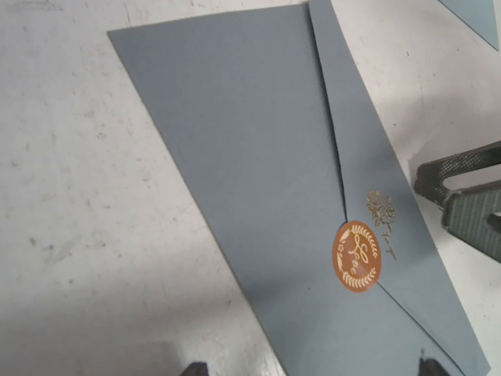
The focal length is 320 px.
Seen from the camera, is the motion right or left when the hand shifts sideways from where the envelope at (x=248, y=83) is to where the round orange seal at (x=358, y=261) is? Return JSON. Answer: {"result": "right"}
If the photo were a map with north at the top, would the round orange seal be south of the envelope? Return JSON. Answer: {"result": "yes"}
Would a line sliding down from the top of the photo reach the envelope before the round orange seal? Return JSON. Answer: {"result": "yes"}
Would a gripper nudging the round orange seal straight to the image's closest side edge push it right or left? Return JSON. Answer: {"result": "right"}
